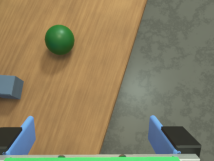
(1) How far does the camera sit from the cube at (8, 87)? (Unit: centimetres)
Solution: About 25.6 centimetres.
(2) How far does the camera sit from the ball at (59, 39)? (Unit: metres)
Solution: Its depth is about 0.261 metres.
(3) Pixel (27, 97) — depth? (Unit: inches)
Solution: That's 11.0 inches.
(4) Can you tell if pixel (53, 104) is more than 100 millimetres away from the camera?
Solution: yep
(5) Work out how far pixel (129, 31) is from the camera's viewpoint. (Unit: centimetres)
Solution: Its depth is about 30.3 centimetres.
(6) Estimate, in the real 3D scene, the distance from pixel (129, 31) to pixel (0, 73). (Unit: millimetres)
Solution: 212 millimetres
